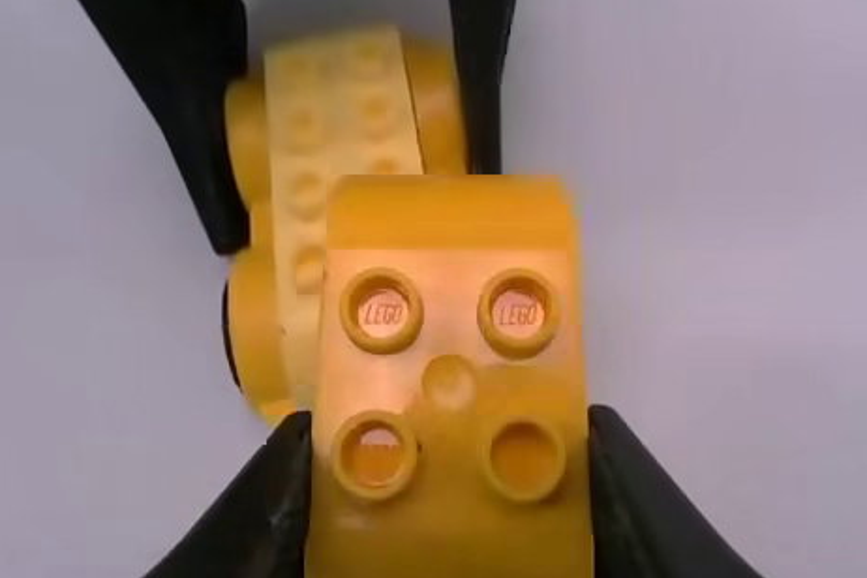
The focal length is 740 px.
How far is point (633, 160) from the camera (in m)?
0.203
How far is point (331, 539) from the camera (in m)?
0.081
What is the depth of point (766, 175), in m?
0.201
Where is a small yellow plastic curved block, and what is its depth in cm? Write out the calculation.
Pixel: (449, 520)
Edge pixels: (316, 400), (586, 400)
Apparent size = 586 - 316 = 270 px
True size ≈ 3.2 cm
Distance from the camera = focal length × true size / apparent size = 740 × 3.2 / 270 = 8.8 cm
